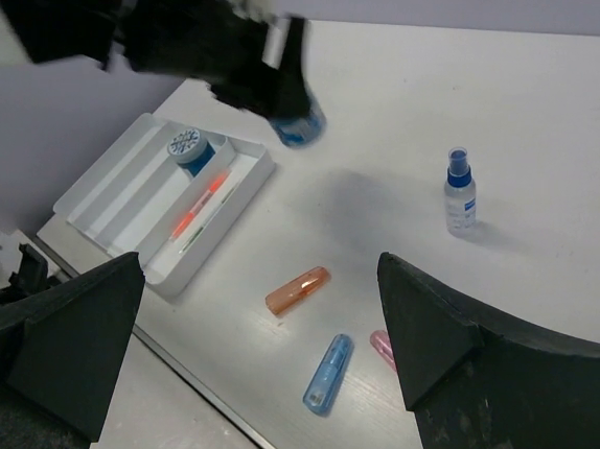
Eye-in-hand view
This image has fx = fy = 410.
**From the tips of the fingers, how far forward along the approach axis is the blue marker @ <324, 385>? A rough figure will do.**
Around 5 centimetres.

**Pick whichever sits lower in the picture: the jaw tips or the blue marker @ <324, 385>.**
The blue marker @ <324, 385>.

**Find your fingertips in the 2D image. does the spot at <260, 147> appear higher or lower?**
Higher.

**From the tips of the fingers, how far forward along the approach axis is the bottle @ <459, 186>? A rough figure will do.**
Around 21 centimetres.

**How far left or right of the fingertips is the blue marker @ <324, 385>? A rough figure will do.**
6 centimetres right.

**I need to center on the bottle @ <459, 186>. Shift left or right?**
Right.

